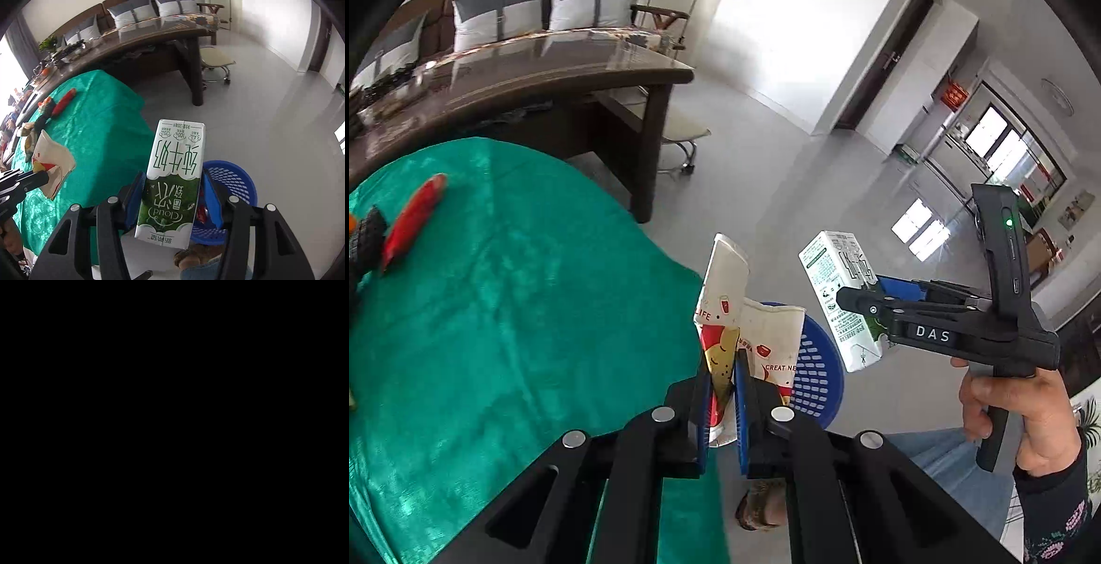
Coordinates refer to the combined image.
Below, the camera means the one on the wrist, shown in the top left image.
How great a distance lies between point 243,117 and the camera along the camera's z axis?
2.420 ft

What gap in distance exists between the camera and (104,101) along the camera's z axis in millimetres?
269

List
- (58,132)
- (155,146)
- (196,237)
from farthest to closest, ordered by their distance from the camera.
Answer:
(196,237) > (58,132) > (155,146)

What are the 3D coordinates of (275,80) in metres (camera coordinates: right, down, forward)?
(1.017, -0.610, 0.891)

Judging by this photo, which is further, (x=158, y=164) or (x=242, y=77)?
(x=242, y=77)

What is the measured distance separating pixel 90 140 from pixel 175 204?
8.02 inches

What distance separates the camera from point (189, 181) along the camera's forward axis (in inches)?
4.07

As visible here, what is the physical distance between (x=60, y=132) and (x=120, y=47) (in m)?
0.394

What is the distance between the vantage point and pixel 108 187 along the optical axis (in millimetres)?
195

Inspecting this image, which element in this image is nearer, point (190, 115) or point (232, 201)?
point (232, 201)

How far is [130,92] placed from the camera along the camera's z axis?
1.206 ft

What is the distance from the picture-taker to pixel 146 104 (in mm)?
877

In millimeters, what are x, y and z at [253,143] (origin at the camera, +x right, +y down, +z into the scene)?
(461, 5, 650)

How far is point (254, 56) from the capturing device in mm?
1119

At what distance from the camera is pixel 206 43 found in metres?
1.335

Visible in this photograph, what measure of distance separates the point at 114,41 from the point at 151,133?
0.603m

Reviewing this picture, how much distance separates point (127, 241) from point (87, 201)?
0.532 metres
